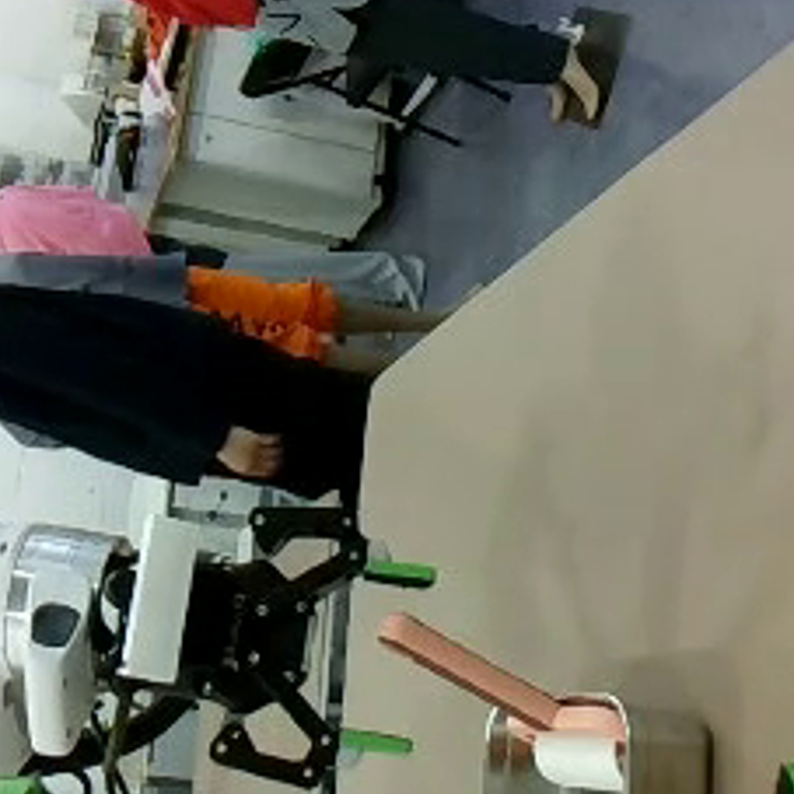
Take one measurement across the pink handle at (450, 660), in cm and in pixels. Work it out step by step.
Real size ≈ 10.4 cm
Opposite edges: (385, 623), (556, 720)
Size in the image = √((556 − 385)² + (720 − 623)²) = 197 px
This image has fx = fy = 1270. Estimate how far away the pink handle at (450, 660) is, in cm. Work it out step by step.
Distance = focal length × real size ÷ size in the image = 1270 × 10.4 ÷ 197 = 67.0 cm
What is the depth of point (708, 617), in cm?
66.2
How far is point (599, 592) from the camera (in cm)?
78.3
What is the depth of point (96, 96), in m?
4.519
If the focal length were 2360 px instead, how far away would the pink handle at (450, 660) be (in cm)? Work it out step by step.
Distance = focal length × real size ÷ size in the image = 2360 × 10.4 ÷ 197 = 124.6 cm
